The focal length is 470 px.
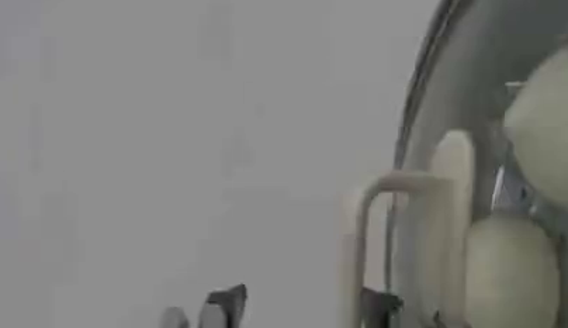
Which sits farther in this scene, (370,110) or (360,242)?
(370,110)

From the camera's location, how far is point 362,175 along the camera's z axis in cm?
54.1

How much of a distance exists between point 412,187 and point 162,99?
0.40 meters

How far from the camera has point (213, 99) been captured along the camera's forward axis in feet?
1.75

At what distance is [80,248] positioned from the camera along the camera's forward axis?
516mm

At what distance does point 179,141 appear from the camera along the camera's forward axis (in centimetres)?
52.9

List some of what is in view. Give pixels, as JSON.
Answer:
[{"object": "lid handle", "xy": [443, 235]}]

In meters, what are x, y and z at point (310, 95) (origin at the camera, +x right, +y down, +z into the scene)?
(0.030, -0.079, 0.540)

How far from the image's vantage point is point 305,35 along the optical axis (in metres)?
0.54

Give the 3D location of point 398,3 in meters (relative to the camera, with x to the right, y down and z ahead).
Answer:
(0.135, -0.188, 0.553)

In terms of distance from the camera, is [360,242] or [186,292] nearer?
[360,242]

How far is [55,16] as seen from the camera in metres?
0.52

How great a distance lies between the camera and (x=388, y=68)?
1.801 feet

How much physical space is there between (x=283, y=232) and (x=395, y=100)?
20.3 cm

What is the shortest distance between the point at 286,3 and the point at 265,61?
0.234 feet

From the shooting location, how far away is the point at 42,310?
1.677 ft

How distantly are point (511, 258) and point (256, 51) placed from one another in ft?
1.23
